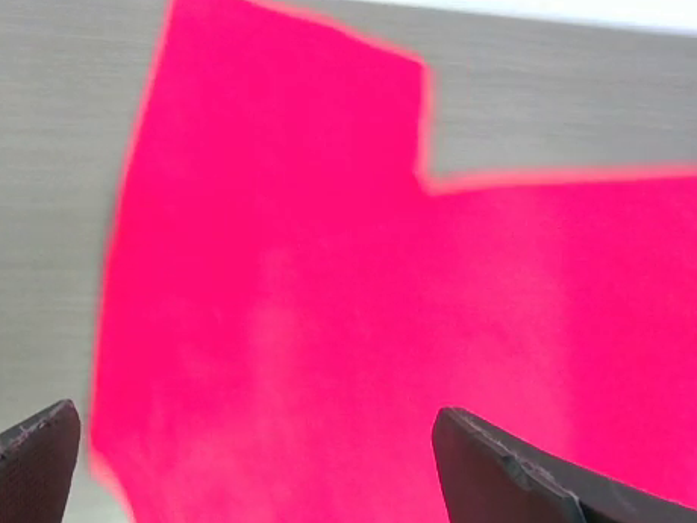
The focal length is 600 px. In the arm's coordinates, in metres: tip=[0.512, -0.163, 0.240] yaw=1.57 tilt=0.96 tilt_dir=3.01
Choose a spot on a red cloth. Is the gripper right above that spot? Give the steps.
Red cloth: at (305, 299)
Spot straight below the gripper: (196, 397)
Gap right in the image ≈ 0.070 m
Gap up in the image ≈ 0.064 m
Image right, in the arm's axes = (cos(yaw), sin(yaw)) = (cos(1.57), sin(1.57)) = (0.001, 1.000)
Image up, in the arm's axes = (-sin(yaw), cos(yaw)) = (-1.000, 0.001)
Move = gap right * image right + gap up * image up = 0.070 * (0.001, 1.000) + 0.064 * (-1.000, 0.001) = (-0.064, 0.070) m
Goal = tip + move = (0.512, -0.163) + (-0.064, 0.070) = (0.448, -0.093) m
Length of the move = sqrt((-0.064)^2 + 0.070^2) = 0.095 m
Lined up (within 0.02 m)? 0.095 >= 0.02, so no
